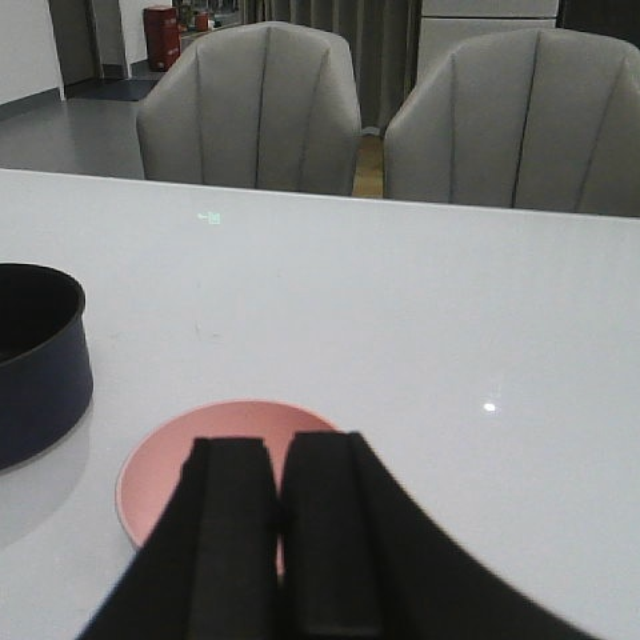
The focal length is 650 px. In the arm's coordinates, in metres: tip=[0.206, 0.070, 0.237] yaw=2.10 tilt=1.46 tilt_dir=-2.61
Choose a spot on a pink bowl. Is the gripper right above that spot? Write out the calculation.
Pink bowl: pixel (150, 476)
Going straight down, the gripper lands at: (279, 484)
Offset right in the picture ~ -0.081 m
Offset up in the picture ~ 0.200 m
Picture right, in the arm's axes = (cos(yaw), sin(yaw)) = (cos(2.10), sin(2.10)) = (-0.505, 0.863)
Picture up, in the arm's axes = (-sin(yaw), cos(yaw)) = (-0.863, -0.505)
Move = offset right * picture right + offset up * picture up = -0.081 * (-0.505, 0.863) + 0.200 * (-0.863, -0.505) = (-0.132, -0.171) m
Target = tip + move = (0.206, 0.070) + (-0.132, -0.171) = (0.074, -0.101) m
Length of the move = sqrt((-0.132)**2 + (-0.171)**2) = 0.216 m
Lined up (within 0.02 m)? 0.216 >= 0.02, so no
